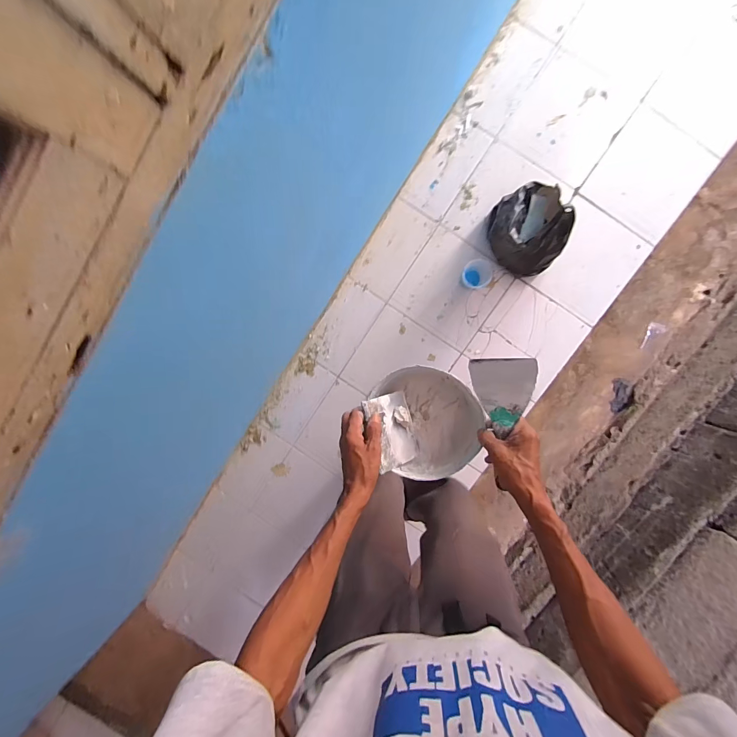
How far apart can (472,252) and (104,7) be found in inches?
44.14

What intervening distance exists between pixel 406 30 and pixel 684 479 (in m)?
1.471

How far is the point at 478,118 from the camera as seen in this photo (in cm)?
116.1

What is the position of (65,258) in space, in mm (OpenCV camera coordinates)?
(-239, -87, 279)

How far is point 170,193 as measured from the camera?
0.332 meters

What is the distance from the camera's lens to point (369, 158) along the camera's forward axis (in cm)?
116.7

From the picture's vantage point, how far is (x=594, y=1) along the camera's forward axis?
1112 millimetres

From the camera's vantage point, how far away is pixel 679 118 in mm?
1113

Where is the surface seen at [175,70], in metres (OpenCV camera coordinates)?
(-0.145, -0.224, 0.266)

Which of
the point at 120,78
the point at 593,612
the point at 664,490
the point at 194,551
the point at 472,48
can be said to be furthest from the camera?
the point at 194,551

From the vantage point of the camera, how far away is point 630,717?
330 mm

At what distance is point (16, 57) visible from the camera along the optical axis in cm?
18.5

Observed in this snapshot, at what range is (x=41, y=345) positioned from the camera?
12.03 inches

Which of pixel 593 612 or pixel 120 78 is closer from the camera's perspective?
pixel 120 78

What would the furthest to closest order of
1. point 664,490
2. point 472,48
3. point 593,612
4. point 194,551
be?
1. point 194,551
2. point 472,48
3. point 664,490
4. point 593,612

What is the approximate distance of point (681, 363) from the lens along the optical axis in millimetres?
1160

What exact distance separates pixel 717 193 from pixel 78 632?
2.521 metres

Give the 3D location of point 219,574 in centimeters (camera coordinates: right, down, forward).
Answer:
(-63.3, 87.6, 150.1)

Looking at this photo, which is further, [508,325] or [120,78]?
[508,325]

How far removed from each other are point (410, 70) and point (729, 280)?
4.013ft

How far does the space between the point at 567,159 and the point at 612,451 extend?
99.1cm

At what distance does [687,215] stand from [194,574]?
2.304 meters

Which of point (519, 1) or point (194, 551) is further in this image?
point (194, 551)
